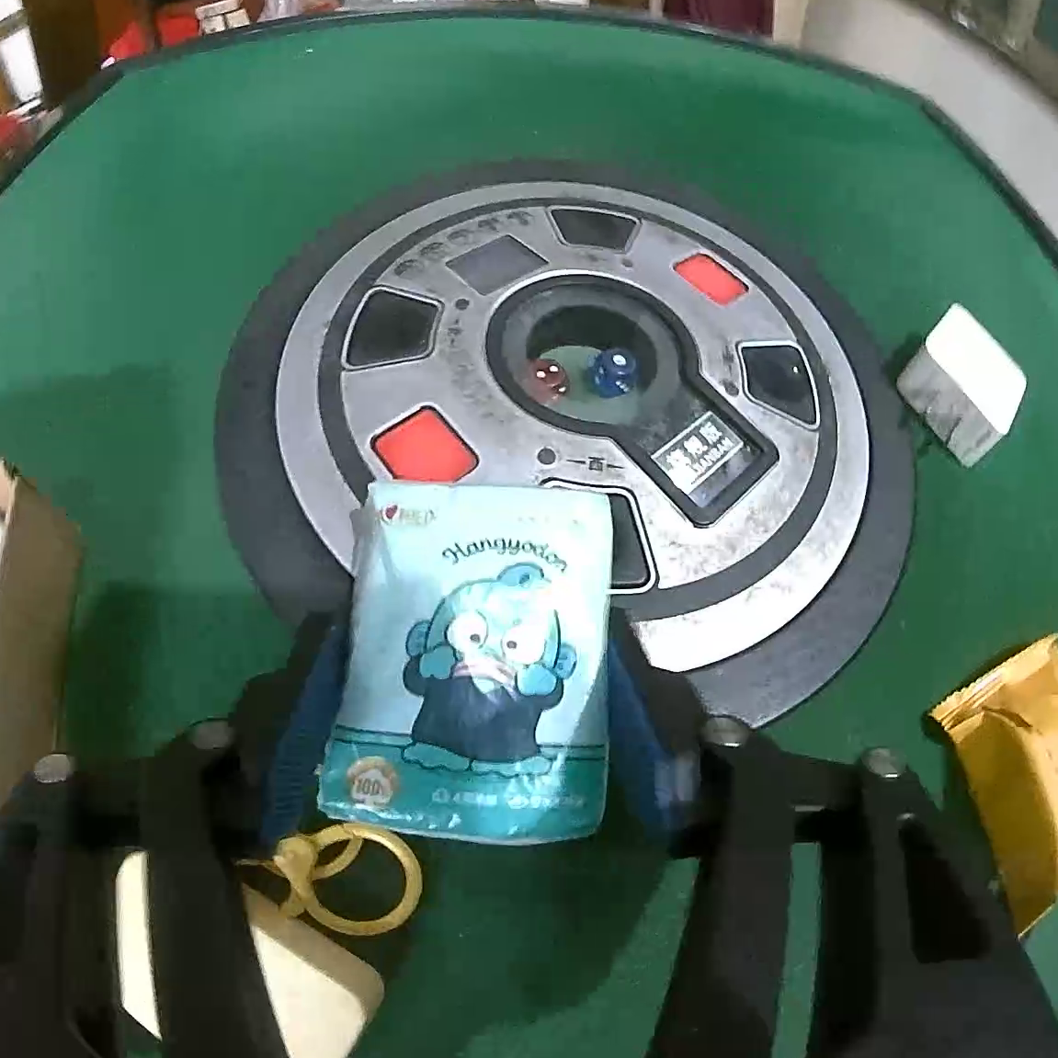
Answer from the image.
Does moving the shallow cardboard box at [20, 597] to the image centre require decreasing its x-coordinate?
no
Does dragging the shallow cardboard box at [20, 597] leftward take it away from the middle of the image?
yes
